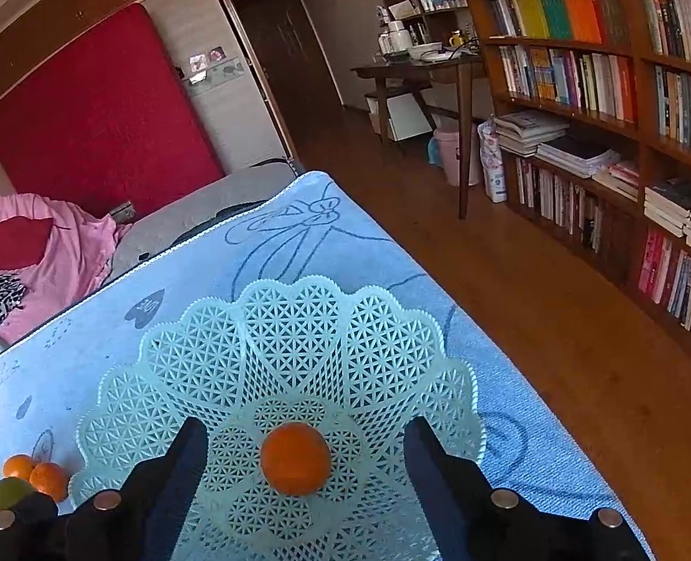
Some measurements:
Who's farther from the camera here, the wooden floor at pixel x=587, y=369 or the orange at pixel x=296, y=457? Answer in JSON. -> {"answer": "wooden floor"}
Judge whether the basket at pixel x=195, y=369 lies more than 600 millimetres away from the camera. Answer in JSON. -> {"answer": false}
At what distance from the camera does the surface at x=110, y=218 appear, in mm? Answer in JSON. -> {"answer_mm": 1987}
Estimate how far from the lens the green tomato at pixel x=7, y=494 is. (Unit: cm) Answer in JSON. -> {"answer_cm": 11.3}
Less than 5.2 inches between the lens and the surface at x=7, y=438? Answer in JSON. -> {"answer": false}
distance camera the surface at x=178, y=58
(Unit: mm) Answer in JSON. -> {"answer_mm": 2660}
